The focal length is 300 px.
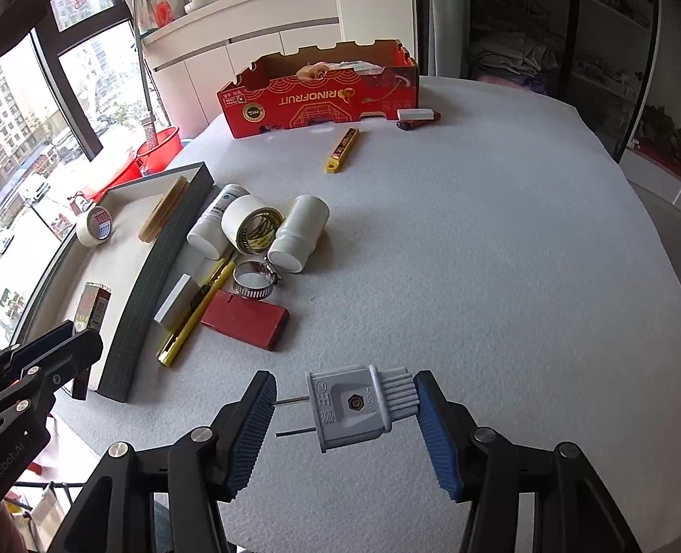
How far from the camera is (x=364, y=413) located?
10.0 cm

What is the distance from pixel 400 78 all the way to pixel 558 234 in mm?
281

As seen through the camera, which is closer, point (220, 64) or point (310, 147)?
point (310, 147)

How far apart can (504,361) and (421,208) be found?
0.161 meters

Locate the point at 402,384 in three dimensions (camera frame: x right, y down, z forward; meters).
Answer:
(0.023, 0.040, 0.105)

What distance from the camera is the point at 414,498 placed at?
13.8cm

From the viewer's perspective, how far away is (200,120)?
1.414 meters

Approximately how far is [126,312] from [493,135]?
0.486 meters

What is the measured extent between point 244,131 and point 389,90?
0.227 metres

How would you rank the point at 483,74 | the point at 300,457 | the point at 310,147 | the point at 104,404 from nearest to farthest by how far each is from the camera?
1. the point at 300,457
2. the point at 104,404
3. the point at 310,147
4. the point at 483,74

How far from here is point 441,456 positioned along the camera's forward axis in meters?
0.072

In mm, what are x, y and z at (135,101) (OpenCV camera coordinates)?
(-1213, -1077, 1239)

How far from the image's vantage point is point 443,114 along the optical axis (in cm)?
39.8

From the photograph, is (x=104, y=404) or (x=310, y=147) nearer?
(x=104, y=404)

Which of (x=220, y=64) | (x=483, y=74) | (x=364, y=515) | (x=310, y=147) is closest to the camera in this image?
(x=364, y=515)

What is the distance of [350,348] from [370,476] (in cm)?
8.8

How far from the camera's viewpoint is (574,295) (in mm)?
200

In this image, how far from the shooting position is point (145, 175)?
129.9cm

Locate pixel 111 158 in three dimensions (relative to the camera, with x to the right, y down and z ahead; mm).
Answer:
(-1019, -552, 968)

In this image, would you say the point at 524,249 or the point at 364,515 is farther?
the point at 524,249

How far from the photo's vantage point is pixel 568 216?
0.253 meters

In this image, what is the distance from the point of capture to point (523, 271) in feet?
0.726

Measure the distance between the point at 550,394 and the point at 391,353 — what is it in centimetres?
12.3
